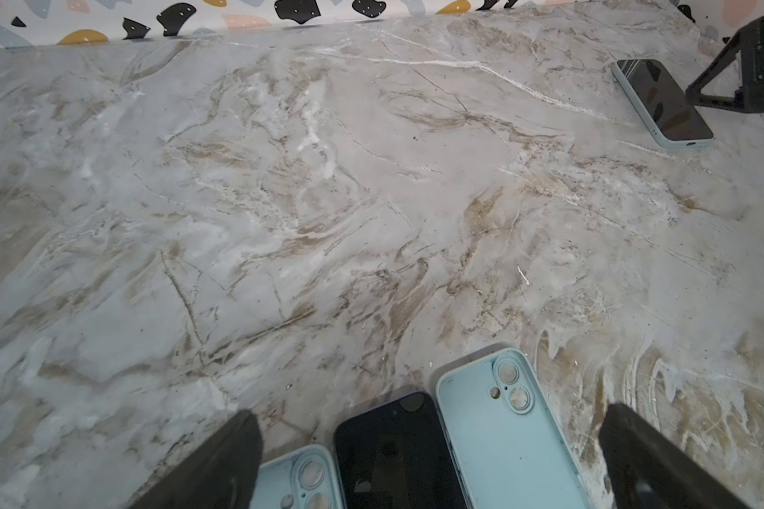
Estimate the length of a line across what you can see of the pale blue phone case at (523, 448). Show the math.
True size ≈ 7.6 cm
Edges: (461, 476), (560, 433)
Apparent size = √((560 − 461)² + (476 − 433)²) = 108 px
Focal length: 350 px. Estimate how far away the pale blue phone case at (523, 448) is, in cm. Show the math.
Distance from the camera = focal length × true size ÷ apparent size = 350 × 7.6 ÷ 108 = 24.6 cm
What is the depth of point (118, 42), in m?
0.443
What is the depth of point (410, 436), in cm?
23.5
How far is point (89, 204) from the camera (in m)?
0.306
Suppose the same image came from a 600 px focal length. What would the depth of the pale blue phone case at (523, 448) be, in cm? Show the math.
Distance from the camera = focal length × true size ÷ apparent size = 600 × 7.6 ÷ 108 = 42.2 cm
